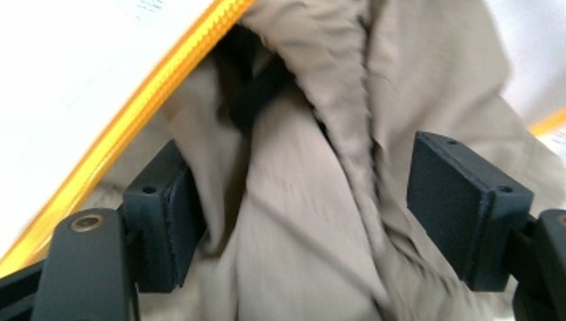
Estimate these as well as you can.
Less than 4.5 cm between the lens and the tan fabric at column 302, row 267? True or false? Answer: false
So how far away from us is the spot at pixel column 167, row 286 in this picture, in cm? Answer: about 8.0 cm
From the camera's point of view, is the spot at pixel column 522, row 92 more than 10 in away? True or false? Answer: false
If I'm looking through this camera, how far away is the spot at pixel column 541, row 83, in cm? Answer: about 18.3 cm
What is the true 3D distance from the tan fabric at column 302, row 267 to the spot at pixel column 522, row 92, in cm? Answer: about 16.4 cm
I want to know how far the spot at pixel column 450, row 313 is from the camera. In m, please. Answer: about 0.143 m
